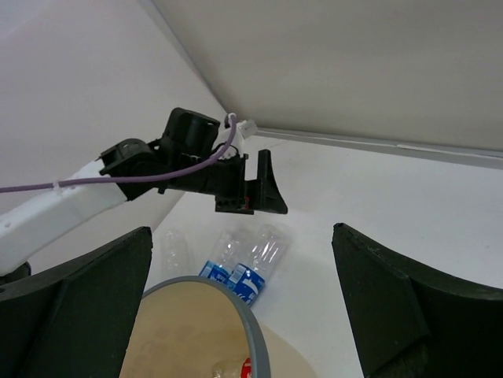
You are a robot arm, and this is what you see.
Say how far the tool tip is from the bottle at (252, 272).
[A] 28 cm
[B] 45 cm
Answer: B
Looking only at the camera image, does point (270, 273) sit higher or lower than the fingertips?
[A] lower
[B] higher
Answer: A
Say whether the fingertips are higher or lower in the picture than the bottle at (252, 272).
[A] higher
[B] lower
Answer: A
